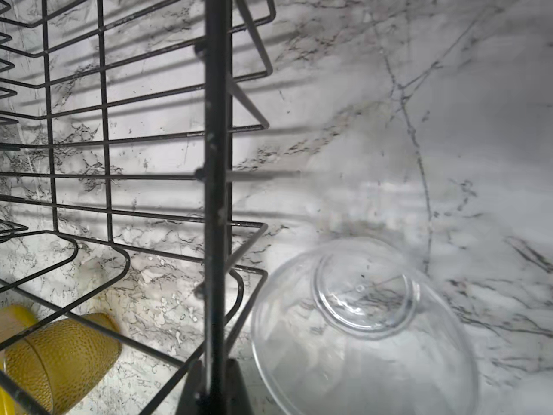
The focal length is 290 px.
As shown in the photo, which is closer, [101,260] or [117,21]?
[117,21]

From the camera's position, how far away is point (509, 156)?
16.0 cm

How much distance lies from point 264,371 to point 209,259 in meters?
0.176

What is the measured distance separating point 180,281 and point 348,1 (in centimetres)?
20.8

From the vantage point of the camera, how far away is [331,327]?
0.192 metres

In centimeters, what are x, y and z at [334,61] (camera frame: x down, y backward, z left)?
(-7.7, -17.7, -3.0)

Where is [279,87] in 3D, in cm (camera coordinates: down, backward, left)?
(-7.1, -18.8, 0.0)

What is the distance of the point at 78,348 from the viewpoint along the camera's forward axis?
21.3cm

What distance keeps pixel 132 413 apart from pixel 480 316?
0.297 m

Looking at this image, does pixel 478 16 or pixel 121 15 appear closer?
pixel 478 16

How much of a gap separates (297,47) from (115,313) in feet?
0.868

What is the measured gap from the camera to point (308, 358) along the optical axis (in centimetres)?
19.9

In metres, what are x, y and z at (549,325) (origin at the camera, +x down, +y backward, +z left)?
(0.050, -0.162, -0.119)

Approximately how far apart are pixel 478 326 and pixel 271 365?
12.0 centimetres

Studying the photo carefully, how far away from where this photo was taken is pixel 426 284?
6.87 inches

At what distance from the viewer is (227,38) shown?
0.197 ft

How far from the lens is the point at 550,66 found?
0.503ft

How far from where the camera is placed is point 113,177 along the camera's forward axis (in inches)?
9.38

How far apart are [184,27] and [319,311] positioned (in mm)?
207

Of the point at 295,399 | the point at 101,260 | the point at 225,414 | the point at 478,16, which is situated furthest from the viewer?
the point at 101,260

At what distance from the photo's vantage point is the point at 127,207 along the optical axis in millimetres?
237

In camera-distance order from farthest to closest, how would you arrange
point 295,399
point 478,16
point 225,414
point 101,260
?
point 101,260 > point 295,399 > point 478,16 > point 225,414

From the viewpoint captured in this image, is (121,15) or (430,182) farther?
(121,15)
